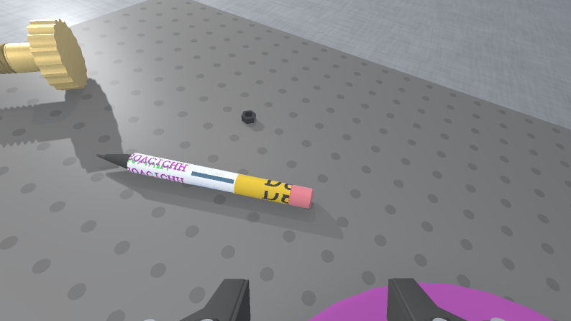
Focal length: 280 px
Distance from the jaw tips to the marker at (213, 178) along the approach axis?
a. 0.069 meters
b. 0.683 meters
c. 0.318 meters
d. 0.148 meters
a.

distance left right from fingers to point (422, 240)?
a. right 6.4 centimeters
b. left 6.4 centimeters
a.

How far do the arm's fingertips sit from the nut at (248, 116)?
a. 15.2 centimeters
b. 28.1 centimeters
a.

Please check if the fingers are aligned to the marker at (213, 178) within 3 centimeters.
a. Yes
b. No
b.

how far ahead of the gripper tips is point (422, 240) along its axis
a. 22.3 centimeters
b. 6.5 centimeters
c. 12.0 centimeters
b.

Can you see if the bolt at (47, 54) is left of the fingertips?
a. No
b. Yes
b.

